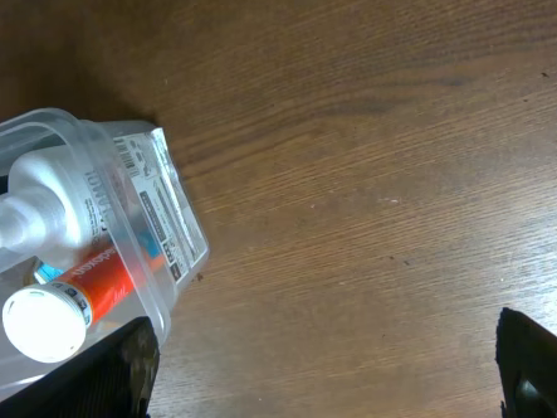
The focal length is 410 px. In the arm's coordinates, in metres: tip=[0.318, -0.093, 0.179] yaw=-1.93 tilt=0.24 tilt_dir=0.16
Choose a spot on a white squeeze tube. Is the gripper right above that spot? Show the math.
White squeeze tube: at (39, 222)
Where the gripper would land: (345, 180)
Gap right in the image ≈ -0.134 m
Gap up in the image ≈ -0.001 m
Image right, in the arm's axes = (cos(yaw), sin(yaw)) = (cos(-1.93), sin(-1.93)) = (-0.352, -0.936)
Image up, in the arm's axes = (-sin(yaw), cos(yaw)) = (0.936, -0.352)
Move = gap right × image right + gap up × image up = -0.134 × (-0.352, -0.936) + (-0.001) × (0.936, -0.352) = (0.046, 0.126) m
Target = tip + move = (0.318, -0.093) + (0.046, 0.126) = (0.364, 0.033) m
Length of the move = √(0.046² + 0.126²) = 0.134 m
Lined up (within 0.02 m)? 0.134 ≥ 0.02, so no
